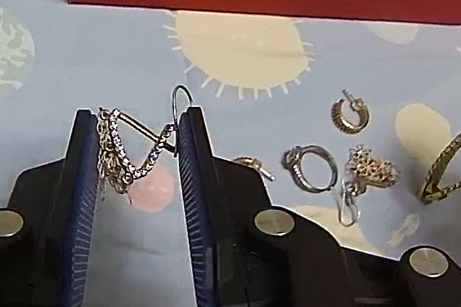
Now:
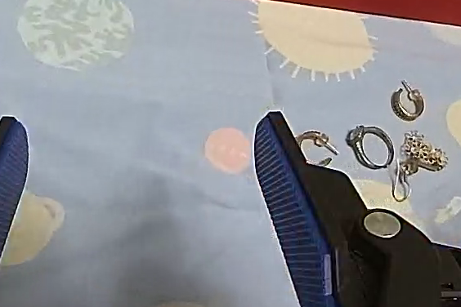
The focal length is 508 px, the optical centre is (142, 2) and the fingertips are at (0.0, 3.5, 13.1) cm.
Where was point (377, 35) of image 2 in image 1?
[312, 41]
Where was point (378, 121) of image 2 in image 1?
[317, 137]
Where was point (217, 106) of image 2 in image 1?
[133, 137]
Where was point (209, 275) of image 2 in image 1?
out of view
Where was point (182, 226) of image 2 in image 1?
[101, 276]
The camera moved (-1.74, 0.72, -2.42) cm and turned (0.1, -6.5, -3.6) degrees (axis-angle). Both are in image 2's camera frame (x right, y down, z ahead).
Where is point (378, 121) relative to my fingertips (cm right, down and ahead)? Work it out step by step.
Match in image 1: (317, 137)
Lens distortion: large, but it mostly cancels out here
With the camera's turn undone = (317, 137) rotated by (-0.1, 6.5, 3.6) degrees = (375, 157)
Shift in y = 157 − 121 = 36 px
Pixels from centre = 157 − 2 = 155 px
Depth = (focal length × move down − pixels from centre × move ahead) ÷ shift = (508 × 0.72 − 155 × (-2.42)) ÷ 36 = (365.76 − (-375.1)) ÷ 36 = 740.86 ÷ 36 = 20.6 cm
Right of the camera ≈ 10.5 cm
Down from the camera ≈ 5.3 cm
Offset = (right, down, depth) − fingertips = (10.5, 5.3, 20.6) − (0.0, 3.5, 13.1) = (10.5, 1.8, 7.5) cm
Would the fingertips close on that exact spot? no
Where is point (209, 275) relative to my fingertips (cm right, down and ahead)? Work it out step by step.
Match in image 1: out of view, so can't triangulate
Depth by eye ≈ 16.2 cm
Right of the camera ≈ 2.4 cm
Down from the camera ≈ 9.8 cm
Offset = (right, down, depth) − fingertips = (2.4, 9.8, 16.2) − (0.0, 3.5, 13.1) = (2.4, 6.3, 3.1) cm
Would the fingertips close on that exact spot? no
